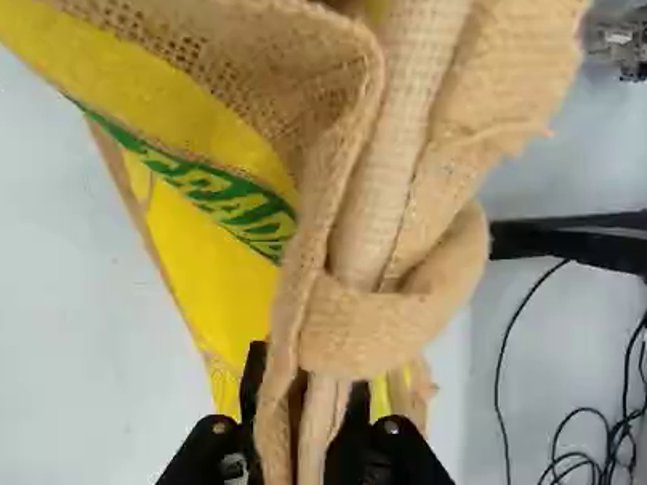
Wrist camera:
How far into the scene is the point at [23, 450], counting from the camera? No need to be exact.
It's roughly 20 inches from the lens.

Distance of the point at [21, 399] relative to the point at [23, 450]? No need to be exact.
Looks like 3 inches.

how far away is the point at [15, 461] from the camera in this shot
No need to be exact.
20 inches.

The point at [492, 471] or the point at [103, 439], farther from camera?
I'd go with the point at [492, 471].

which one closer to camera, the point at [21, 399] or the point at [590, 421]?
Should be the point at [21, 399].

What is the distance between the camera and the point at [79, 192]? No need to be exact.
19 inches from the camera.

